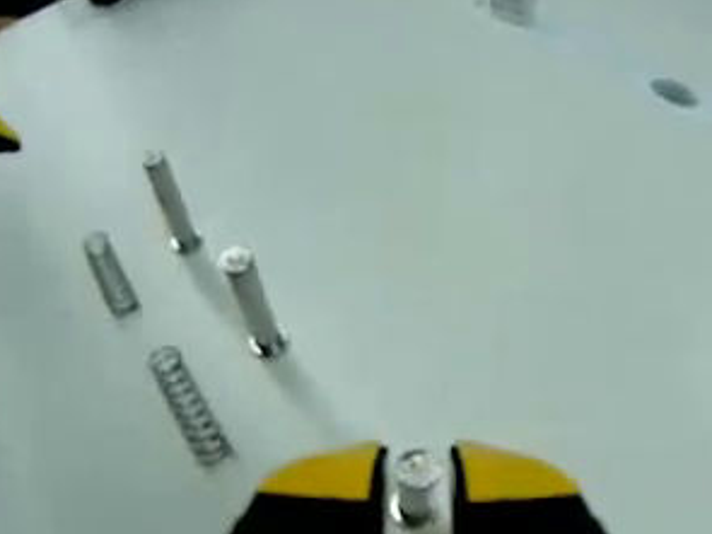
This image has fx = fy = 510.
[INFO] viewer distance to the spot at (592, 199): 26.4cm
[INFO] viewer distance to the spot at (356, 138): 30.9cm
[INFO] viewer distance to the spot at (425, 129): 31.1cm
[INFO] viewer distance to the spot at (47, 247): 26.6cm
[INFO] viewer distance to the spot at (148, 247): 26.2cm
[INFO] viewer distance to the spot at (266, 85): 35.6cm
